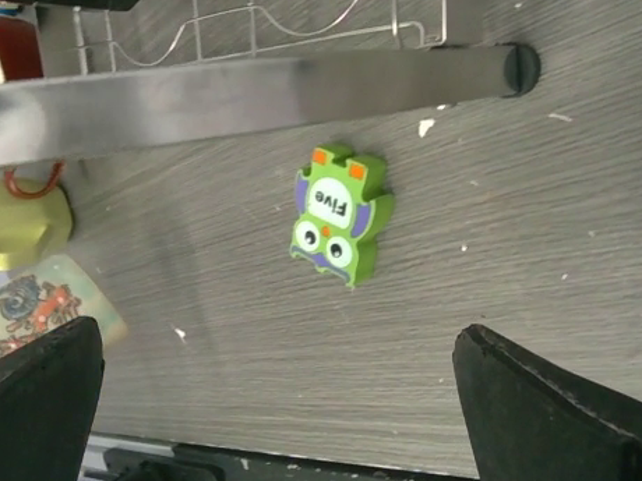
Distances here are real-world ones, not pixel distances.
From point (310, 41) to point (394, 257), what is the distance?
0.419ft

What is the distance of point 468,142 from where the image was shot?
0.29 meters

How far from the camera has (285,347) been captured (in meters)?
0.41

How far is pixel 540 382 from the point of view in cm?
10.4

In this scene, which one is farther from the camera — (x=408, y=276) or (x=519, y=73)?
(x=408, y=276)

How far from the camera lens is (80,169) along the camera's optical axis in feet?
1.73

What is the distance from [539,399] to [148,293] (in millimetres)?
443

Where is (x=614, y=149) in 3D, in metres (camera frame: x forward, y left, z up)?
(0.253, -0.119, 0.037)

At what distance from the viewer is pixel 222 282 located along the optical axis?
43.7 cm

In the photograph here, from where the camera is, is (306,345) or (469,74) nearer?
(469,74)

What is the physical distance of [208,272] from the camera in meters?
0.44

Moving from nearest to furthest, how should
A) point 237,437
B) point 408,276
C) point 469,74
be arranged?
point 469,74
point 408,276
point 237,437

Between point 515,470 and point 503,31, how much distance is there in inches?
8.37

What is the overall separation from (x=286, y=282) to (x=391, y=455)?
4.97 inches

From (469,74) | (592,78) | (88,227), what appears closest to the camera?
(469,74)

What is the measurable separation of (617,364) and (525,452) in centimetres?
19.1

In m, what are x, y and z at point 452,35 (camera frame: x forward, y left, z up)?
(0.209, -0.044, 0.069)

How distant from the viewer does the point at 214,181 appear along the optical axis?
417 mm

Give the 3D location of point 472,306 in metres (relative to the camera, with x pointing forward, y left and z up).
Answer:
(0.311, -0.077, -0.034)

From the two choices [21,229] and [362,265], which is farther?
[21,229]

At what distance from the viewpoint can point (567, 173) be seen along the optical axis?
267mm

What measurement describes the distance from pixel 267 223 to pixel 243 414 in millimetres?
161

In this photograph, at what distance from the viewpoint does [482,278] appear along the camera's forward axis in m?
0.30
